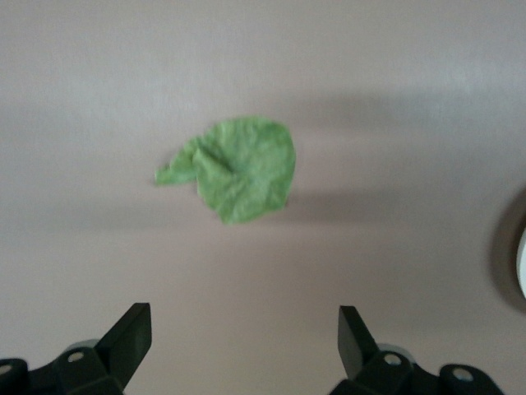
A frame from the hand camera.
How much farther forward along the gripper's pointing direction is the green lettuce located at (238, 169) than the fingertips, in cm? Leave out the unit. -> 16.1
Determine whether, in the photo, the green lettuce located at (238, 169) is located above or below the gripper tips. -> Above
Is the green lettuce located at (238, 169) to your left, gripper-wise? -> Yes
